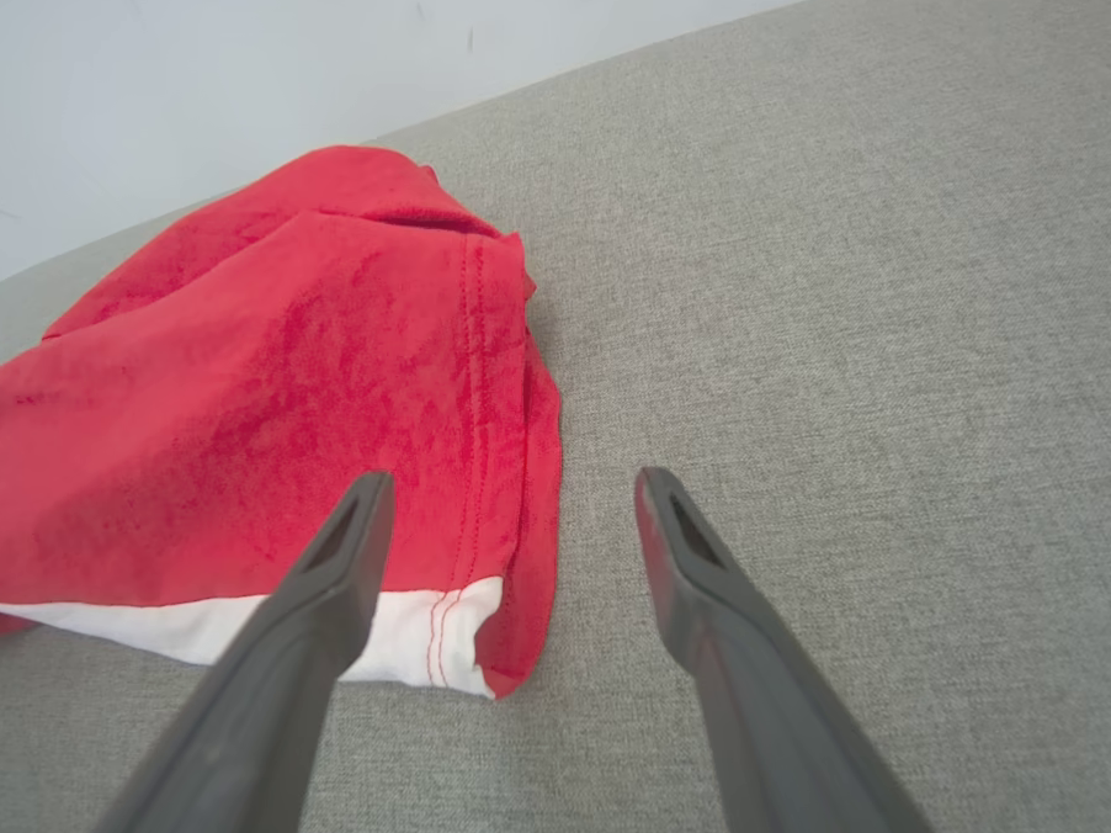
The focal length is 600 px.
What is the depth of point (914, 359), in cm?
17.8
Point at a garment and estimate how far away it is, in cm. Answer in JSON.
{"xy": [296, 353], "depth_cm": 18.7}
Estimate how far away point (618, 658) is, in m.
0.162
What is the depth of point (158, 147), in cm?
61.8
